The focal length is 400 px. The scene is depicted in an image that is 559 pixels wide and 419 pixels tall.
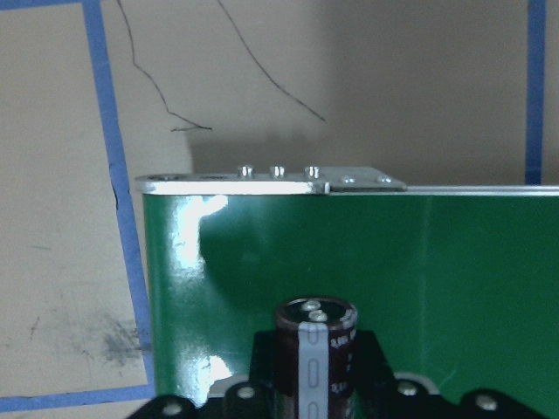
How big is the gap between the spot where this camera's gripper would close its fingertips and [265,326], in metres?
0.027

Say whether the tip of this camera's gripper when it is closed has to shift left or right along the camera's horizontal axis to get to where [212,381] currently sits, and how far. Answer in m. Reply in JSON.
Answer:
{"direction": "left", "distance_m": 0.044}

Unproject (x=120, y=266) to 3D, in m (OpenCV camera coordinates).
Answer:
(-0.100, 0.036, 0.249)

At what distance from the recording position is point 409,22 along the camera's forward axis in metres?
0.224

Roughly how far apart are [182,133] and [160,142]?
14 millimetres

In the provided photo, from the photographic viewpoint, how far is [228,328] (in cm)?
17.7

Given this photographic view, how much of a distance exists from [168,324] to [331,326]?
0.078 meters

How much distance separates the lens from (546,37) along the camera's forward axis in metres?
0.227

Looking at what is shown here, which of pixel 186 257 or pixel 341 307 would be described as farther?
pixel 186 257

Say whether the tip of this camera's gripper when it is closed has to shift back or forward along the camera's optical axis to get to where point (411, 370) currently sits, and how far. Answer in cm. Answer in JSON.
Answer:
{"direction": "forward", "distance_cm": 2.5}

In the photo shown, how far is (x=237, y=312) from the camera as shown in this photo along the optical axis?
176 mm

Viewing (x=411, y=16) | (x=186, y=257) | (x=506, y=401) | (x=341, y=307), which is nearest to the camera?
(x=506, y=401)

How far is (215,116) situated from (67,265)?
0.129 meters

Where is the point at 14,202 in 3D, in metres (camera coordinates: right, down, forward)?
(-0.160, -0.004, 0.240)

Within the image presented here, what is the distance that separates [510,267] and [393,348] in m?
0.063

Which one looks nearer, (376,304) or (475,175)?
(376,304)

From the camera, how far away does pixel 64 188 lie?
23.9 cm

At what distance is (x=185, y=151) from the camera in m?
0.236

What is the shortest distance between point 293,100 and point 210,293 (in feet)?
0.392

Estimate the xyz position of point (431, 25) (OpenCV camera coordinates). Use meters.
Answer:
(0.083, -0.102, 0.225)

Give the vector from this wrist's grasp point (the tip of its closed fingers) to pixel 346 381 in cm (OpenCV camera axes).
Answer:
(1.0, 0.1, -2.1)

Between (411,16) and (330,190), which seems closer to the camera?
(330,190)

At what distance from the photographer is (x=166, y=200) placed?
0.165m

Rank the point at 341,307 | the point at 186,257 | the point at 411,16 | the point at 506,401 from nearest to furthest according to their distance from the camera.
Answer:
the point at 506,401 → the point at 341,307 → the point at 186,257 → the point at 411,16

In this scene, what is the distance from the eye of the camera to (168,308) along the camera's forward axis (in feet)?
0.573

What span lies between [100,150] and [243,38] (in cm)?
10.4

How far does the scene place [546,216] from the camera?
0.174m
